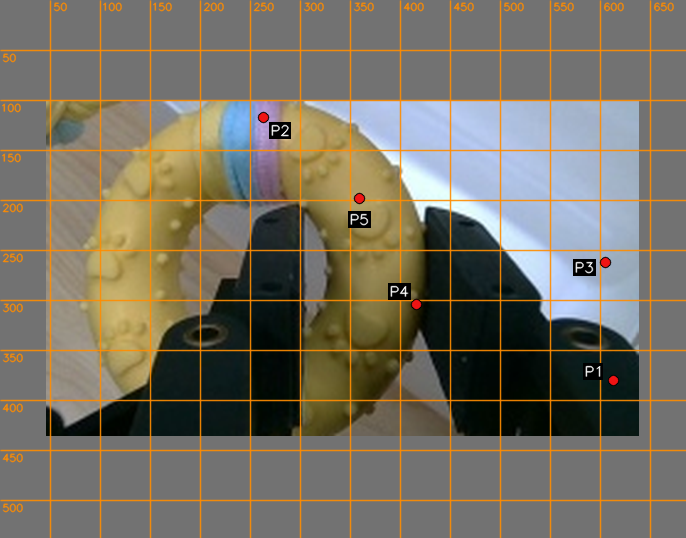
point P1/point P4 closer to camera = point P1
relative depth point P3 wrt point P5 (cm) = 22.7
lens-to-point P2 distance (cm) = 9.2
